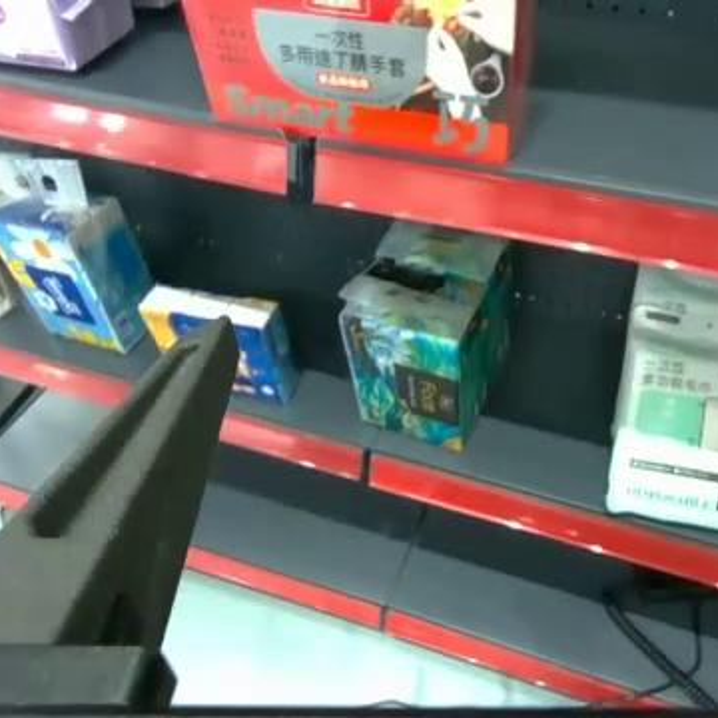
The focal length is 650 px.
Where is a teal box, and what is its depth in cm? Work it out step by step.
Location: (68, 250)
Endpoints: (43, 202), (130, 348)
Size in pixels = sqrt((130 - 43)^2 + (348 - 202)^2) = 170 px
True size ≈ 19.3 cm
Distance = focal length * true size / size in pixels = 650 * 19.3 / 170 = 73.8 cm
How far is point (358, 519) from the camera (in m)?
1.040
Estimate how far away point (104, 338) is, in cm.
81.1
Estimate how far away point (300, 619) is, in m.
1.098
